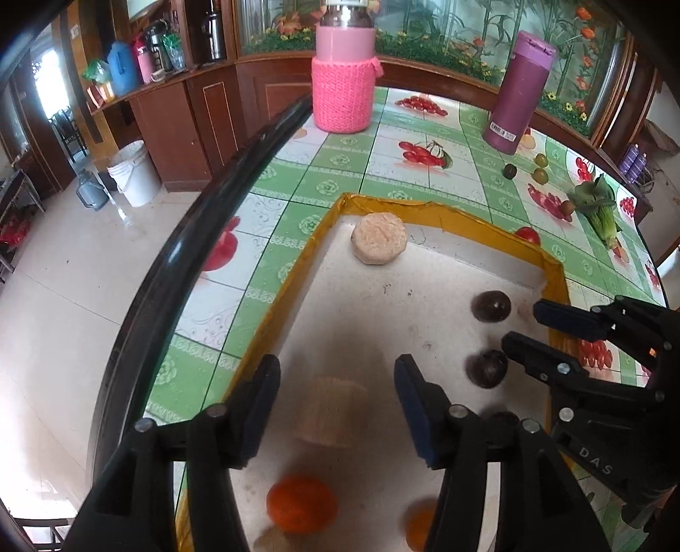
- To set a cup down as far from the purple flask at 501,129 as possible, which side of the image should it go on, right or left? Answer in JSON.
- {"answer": "left"}
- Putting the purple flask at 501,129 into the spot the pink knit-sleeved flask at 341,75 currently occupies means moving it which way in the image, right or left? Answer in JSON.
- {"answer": "left"}
